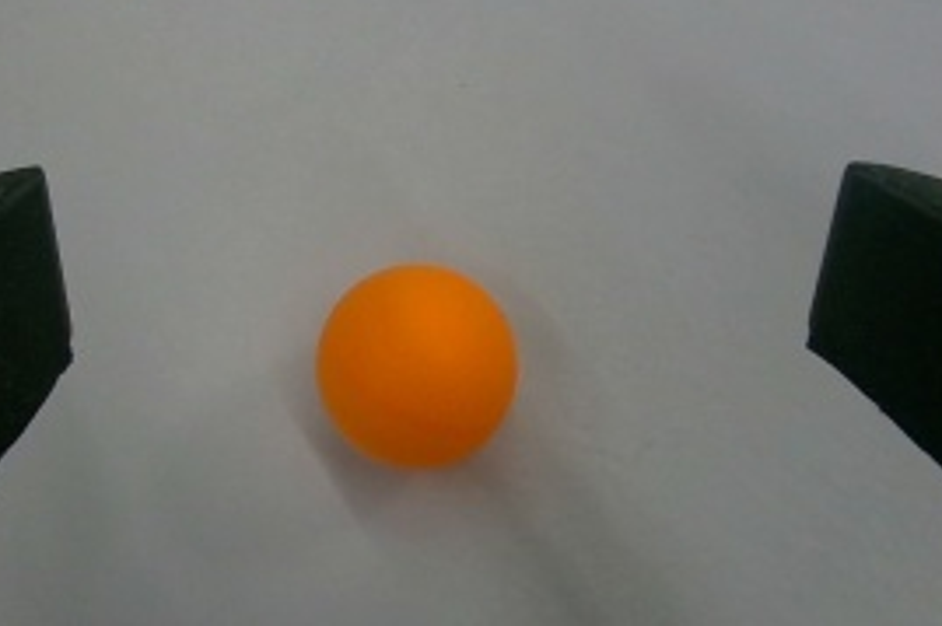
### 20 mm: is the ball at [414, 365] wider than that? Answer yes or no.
Yes

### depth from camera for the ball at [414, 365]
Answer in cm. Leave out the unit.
14.1

